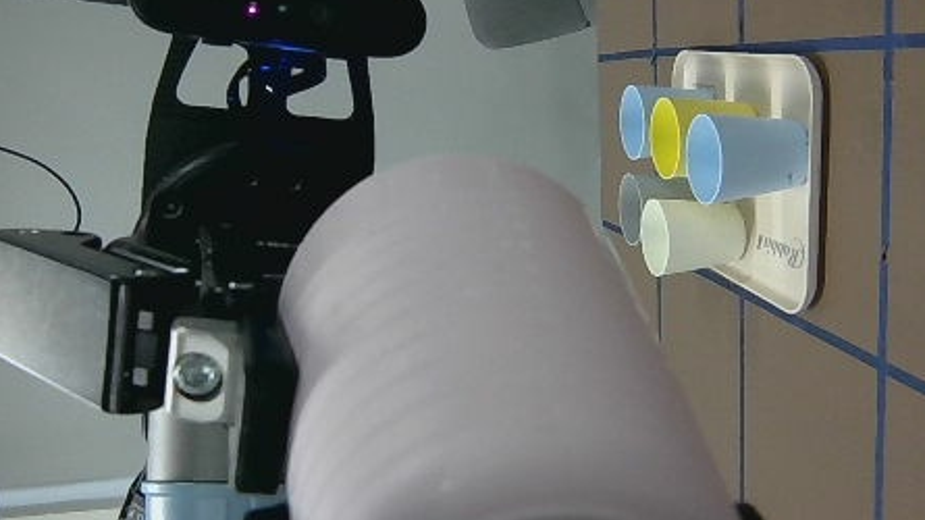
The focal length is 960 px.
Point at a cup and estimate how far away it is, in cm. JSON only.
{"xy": [743, 157], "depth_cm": 78.9}
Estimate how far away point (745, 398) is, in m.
0.968
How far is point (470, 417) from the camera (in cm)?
11.3
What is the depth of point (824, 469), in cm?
81.8
